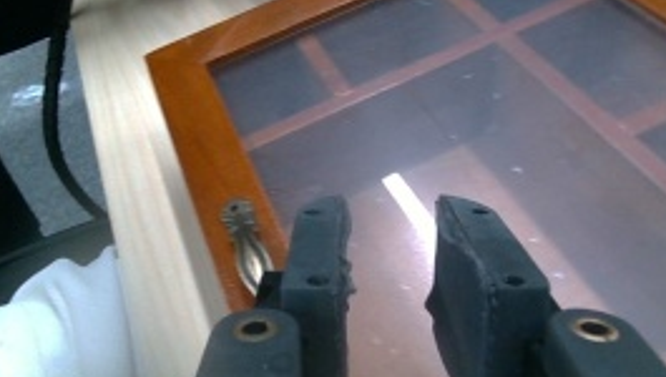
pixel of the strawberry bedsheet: strawberry bedsheet not found
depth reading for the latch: 165 mm
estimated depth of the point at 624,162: 168 mm
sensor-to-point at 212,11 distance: 360 mm
